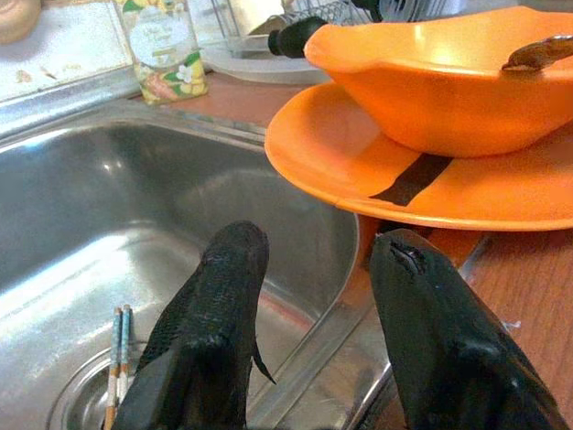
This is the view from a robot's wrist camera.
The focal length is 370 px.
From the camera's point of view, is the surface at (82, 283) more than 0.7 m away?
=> nope
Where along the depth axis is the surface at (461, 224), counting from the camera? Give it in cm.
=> I'd say 12.8 cm.
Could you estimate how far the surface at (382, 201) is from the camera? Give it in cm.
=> The camera is 16.5 cm from the surface at (382, 201).
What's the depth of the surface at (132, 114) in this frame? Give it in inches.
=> Its depth is about 15.2 in.
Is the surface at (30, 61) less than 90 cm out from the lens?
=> yep
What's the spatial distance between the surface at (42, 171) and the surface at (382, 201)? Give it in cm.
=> Roughly 36.1 cm.
